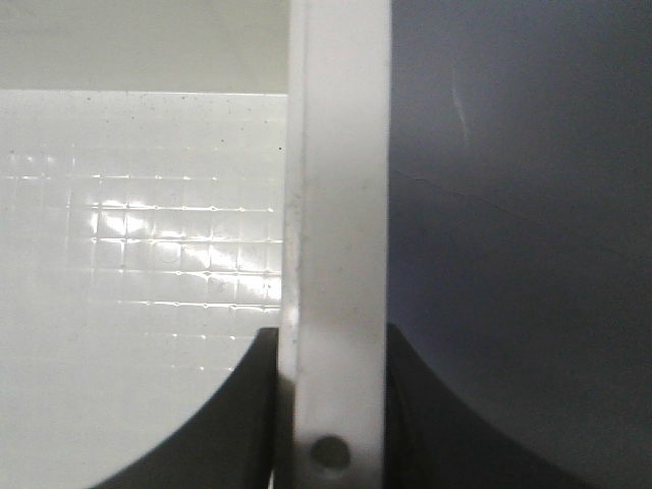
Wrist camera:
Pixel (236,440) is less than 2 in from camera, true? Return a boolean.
False
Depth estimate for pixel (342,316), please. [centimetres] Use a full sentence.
Along the camera's viewing axis, pixel (342,316) is 9.9 cm out.
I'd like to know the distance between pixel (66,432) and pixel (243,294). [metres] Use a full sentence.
The distance separating pixel (66,432) and pixel (243,294) is roughly 0.141 m.
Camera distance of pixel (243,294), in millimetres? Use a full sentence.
Pixel (243,294) is at a depth of 280 mm.
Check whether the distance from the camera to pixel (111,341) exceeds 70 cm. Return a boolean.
False
